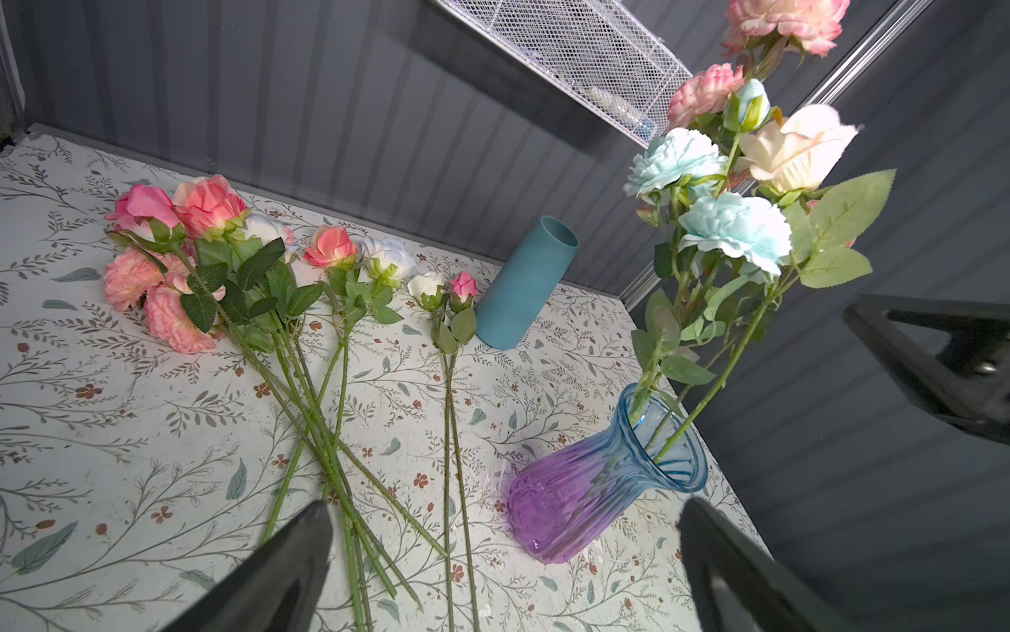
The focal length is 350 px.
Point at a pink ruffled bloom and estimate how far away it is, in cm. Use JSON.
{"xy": [703, 95], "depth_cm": 29.2}
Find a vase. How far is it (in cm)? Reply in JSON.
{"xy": [569, 494], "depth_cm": 37.0}
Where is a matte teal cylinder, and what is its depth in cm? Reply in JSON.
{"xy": [521, 290], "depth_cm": 54.6}
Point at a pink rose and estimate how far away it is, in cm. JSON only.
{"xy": [212, 209], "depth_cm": 38.2}
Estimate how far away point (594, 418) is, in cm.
63.8
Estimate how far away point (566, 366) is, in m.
0.696
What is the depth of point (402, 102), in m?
0.565
